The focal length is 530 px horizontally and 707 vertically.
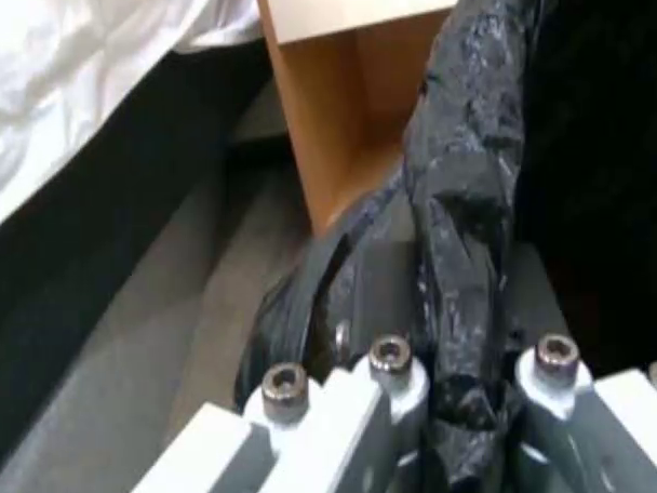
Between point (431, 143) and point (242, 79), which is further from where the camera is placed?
point (242, 79)

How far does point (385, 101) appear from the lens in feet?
3.230

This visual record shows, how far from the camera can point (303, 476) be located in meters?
0.074

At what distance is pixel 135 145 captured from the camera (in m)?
0.536

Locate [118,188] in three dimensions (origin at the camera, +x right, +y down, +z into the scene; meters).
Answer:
(-0.195, -0.041, 0.514)

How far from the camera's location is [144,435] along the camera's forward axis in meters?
0.586

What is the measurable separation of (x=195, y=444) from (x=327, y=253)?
65 millimetres

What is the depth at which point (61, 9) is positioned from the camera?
15.11 inches

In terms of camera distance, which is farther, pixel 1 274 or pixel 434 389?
pixel 1 274

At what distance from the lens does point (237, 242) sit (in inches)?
36.18

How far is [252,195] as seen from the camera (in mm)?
1020

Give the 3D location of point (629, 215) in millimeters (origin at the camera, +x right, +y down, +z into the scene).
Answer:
(116, -9, 190)

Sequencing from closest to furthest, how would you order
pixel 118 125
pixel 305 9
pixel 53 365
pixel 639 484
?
pixel 639 484
pixel 53 365
pixel 118 125
pixel 305 9

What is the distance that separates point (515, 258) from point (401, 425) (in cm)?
4.4

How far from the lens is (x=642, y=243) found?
19.2 cm

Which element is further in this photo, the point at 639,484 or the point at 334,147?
the point at 334,147

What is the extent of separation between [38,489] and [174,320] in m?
0.293

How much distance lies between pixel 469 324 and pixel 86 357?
47.6 centimetres

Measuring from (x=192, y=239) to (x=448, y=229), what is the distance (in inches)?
29.84

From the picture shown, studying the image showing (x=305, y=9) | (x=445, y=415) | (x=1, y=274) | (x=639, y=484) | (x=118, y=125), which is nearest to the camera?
(x=639, y=484)

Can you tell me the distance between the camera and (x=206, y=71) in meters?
0.660

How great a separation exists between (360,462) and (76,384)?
18.20 inches

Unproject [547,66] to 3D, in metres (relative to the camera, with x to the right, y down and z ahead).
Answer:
(0.065, -0.040, 0.150)
